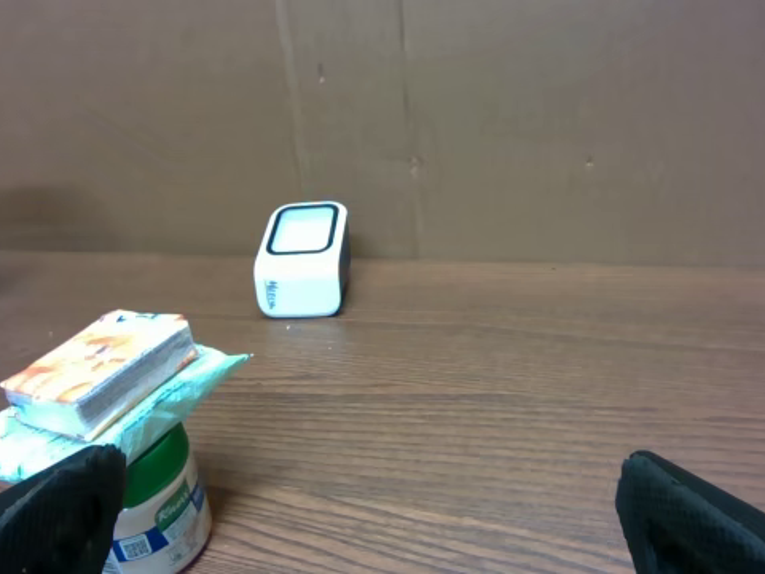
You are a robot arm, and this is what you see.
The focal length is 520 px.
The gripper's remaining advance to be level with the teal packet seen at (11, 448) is 10.8 centimetres.
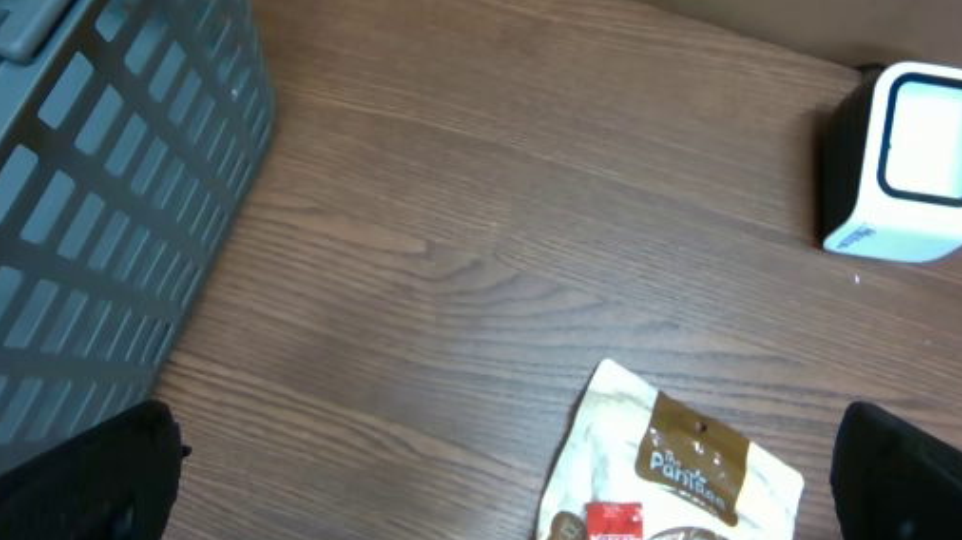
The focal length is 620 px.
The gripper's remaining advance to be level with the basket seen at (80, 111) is 13.7 centimetres.
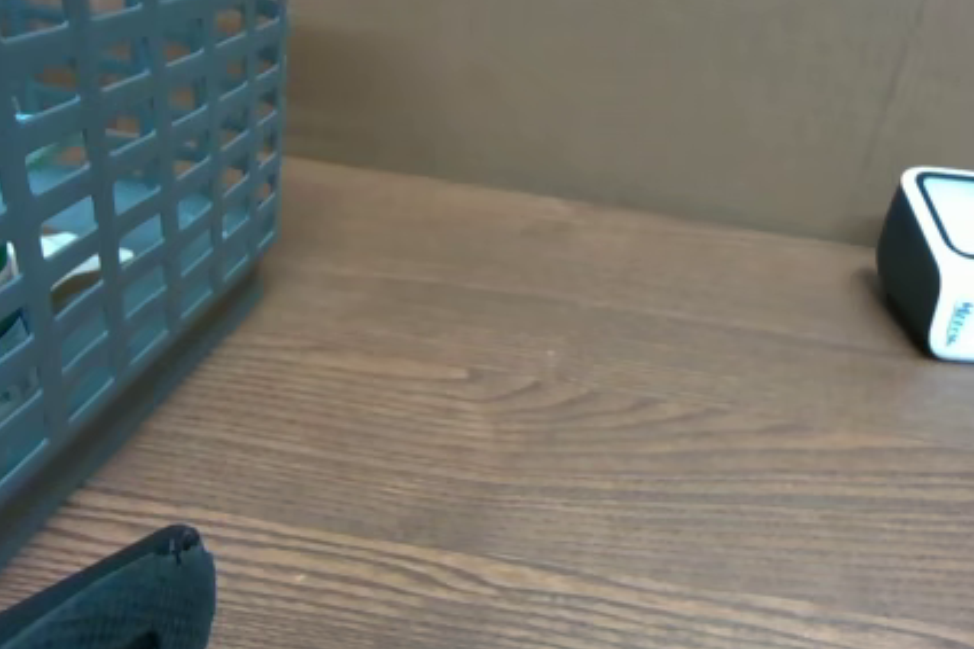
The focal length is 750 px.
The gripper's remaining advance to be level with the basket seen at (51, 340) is 14.5 centimetres.
